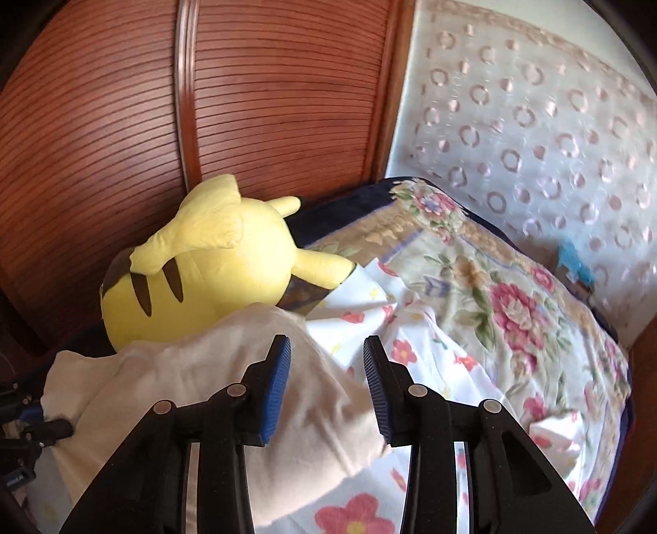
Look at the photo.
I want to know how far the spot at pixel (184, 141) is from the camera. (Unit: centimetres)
Approximately 45.1 cm.
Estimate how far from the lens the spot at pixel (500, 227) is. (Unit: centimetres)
Approximately 127.5 cm.
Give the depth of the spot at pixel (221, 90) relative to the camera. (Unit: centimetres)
Approximately 42.4 cm.
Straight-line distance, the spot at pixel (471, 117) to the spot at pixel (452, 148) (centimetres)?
Approximately 25.5 cm.
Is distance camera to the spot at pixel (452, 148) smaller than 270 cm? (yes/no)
Yes.
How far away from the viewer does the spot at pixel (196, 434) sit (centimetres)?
Approximately 6.2 cm.
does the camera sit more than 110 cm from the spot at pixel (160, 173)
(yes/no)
No.
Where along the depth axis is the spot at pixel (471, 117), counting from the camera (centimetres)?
Approximately 109.4 cm.
